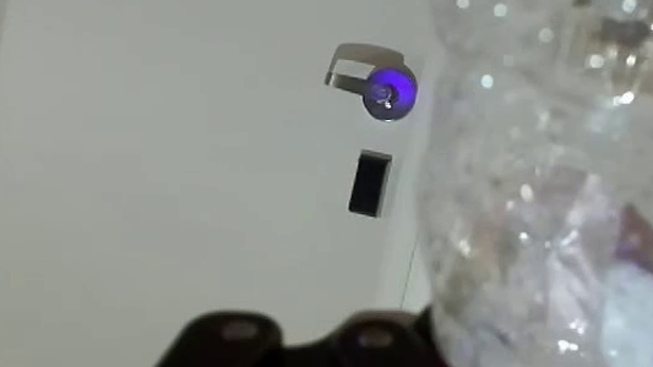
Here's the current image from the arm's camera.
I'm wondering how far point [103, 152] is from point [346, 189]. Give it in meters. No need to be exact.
About 0.5 m.
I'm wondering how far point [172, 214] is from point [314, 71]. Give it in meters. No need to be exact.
About 0.4 m.
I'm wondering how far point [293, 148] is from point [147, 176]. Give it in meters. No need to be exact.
About 0.3 m.
